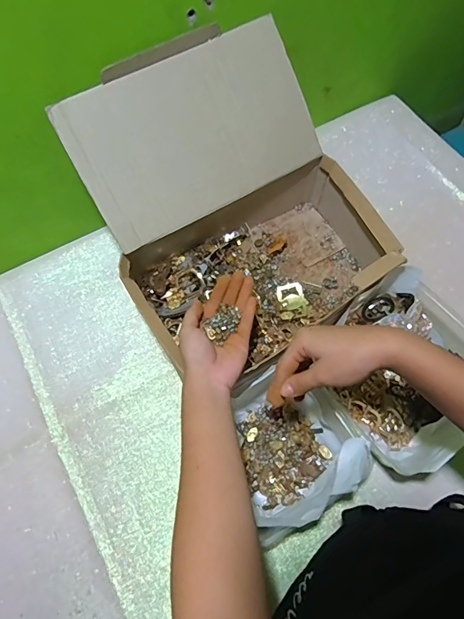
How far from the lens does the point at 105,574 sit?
485mm

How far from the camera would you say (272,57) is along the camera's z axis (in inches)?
21.86

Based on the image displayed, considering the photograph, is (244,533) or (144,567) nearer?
(244,533)

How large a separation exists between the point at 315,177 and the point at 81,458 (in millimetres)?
521

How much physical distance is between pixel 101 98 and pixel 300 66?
1.091 feet

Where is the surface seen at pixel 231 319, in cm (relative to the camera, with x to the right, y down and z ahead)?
(0.0, 1.2, 47.9)

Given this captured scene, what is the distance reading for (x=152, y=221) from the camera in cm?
55.8

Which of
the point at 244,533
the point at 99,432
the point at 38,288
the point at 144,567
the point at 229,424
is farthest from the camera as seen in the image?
the point at 38,288

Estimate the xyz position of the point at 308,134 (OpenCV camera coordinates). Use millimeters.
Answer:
(107, -245, 590)

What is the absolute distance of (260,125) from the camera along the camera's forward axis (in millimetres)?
579

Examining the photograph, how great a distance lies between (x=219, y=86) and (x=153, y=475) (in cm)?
50.8

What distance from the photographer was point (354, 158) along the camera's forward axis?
2.506ft

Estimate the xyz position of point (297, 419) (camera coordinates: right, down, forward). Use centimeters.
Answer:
(8.3, 13.8, 53.0)

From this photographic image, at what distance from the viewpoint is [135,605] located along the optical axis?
1.535ft

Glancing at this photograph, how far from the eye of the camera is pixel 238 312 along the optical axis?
48.1cm

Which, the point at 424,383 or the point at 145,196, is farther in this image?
the point at 145,196

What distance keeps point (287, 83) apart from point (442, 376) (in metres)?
0.431

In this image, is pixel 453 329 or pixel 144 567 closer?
pixel 144 567

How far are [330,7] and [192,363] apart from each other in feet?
1.796

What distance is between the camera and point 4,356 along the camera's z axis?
1.989ft

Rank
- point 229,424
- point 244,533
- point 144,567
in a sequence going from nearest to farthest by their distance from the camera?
point 244,533 < point 229,424 < point 144,567

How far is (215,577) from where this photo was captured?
310 mm

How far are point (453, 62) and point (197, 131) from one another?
586 millimetres
